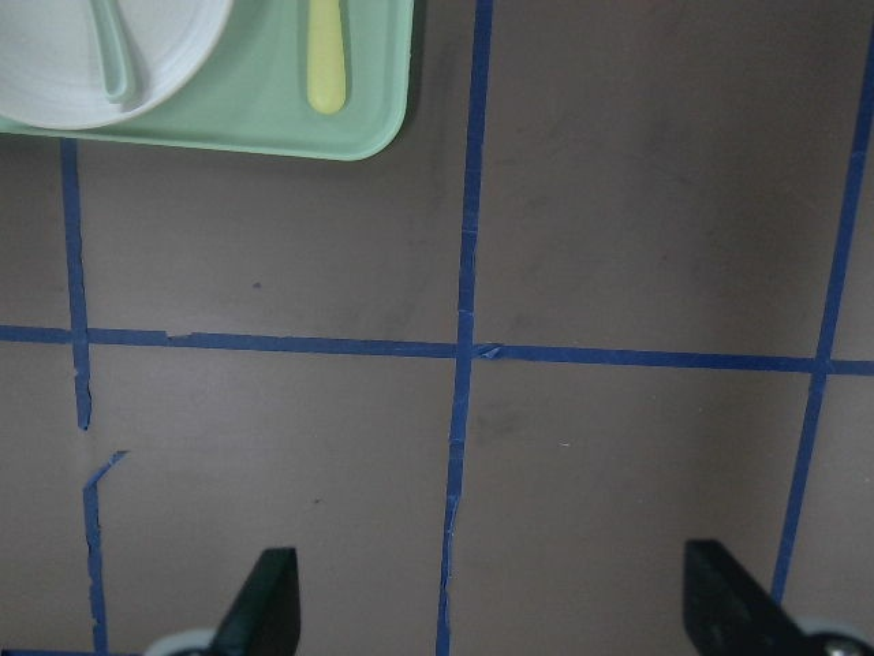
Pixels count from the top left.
L/R of the spoon located at column 119, row 81 w.r.t. gripper = left
forward distance from the jaw tips along the approach axis to the spoon located at column 119, row 81 (inches) = 8.3
the plate located at column 49, row 64 target offset from fingertips (inches; positive means right and down and forward) = -9.2, -7.3, 8.4
Up or down in image to aim the fingers at the spoon located at column 119, row 81 = up
